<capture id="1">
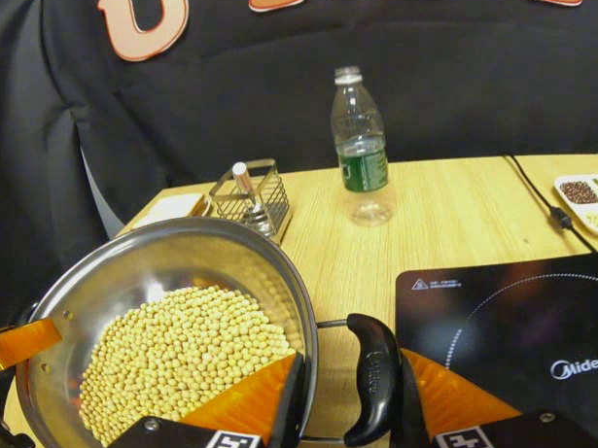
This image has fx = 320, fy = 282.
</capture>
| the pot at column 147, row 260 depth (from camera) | 10.7 in. |
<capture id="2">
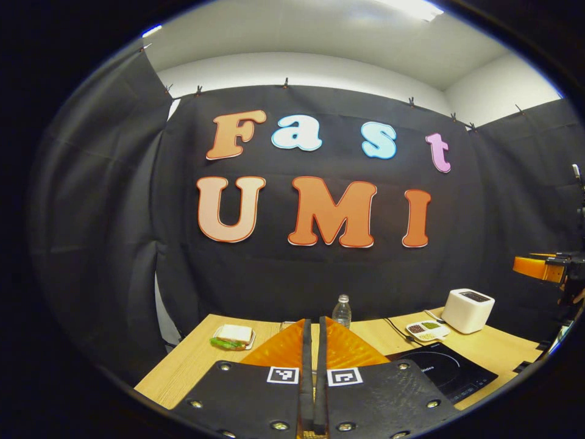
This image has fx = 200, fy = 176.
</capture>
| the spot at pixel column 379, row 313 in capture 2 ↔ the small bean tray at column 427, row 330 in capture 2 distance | 11.5 in. |
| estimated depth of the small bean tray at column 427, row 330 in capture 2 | 18.8 in. |
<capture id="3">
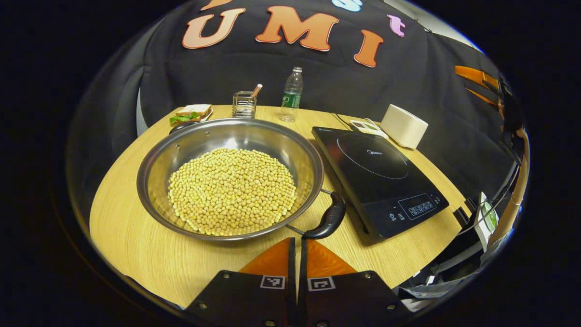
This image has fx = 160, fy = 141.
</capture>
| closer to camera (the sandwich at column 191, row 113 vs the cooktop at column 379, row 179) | The cooktop. |
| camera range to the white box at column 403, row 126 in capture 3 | 19.4 in. |
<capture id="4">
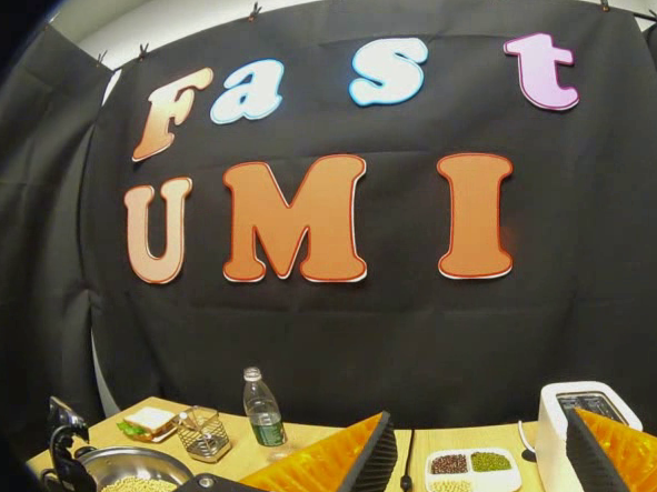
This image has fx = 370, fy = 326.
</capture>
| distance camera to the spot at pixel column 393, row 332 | 29.8 in. |
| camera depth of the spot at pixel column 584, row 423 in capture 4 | 3.7 in. |
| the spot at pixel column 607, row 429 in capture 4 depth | 3.3 in. |
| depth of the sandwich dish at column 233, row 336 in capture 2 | 19.8 in. |
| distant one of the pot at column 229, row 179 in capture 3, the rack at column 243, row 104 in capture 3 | The rack. |
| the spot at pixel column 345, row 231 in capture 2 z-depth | 30.6 in. |
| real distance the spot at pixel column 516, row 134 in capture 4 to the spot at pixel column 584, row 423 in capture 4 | 31.0 in. |
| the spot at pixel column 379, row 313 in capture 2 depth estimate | 29.7 in. |
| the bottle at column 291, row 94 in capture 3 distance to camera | 18.5 in. |
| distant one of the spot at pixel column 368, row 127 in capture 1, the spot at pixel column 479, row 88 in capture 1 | The spot at pixel column 479, row 88 in capture 1. |
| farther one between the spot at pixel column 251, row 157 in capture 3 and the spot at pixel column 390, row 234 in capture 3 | The spot at pixel column 251, row 157 in capture 3. |
